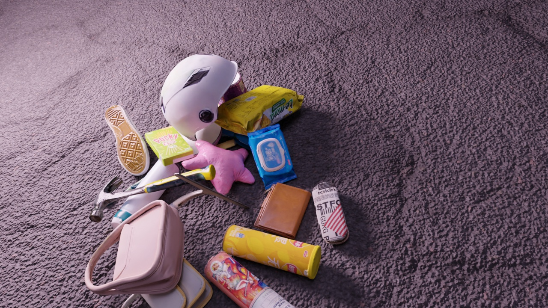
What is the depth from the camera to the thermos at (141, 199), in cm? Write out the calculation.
Edge pixels: (111, 225), (175, 163)
Actual size across the line of sight ≈ 23.3 cm
Size in the image = √((175 − 111)² + (225 − 163)²) = 89 px
Focal length ≈ 390 px
Depth = focal length × actual size ÷ size in the image = 390 × 23.3 ÷ 89 = 102.1 cm
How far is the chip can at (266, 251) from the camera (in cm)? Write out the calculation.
Edge pixels: (224, 236), (319, 265)
Actual size across the line of sight ≈ 22.1 cm
Size in the image = √((319 − 224)² + (265 − 236)²) = 99 px
Depth = focal length × actual size ÷ size in the image = 390 × 22.1 ÷ 99 = 87.1 cm
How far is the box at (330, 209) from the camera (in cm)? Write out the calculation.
Edge pixels: (321, 182), (338, 244)
Actual size across the line of sight ≈ 15.0 cm
Size in the image = √((338 − 321)² + (244 − 182)²) = 64 px
Depth = focal length × actual size ÷ size in the image = 390 × 15.0 ÷ 64 = 91.4 cm
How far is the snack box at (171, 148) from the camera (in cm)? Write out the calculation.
Edge pixels: (144, 134), (192, 156)
Actual size across the line of sight ≈ 14.8 cm
Size in the image = √((192 − 144)² + (156 − 134)²) = 53 px
Depth = focal length × actual size ÷ size in the image = 390 × 14.8 ÷ 53 = 108.9 cm
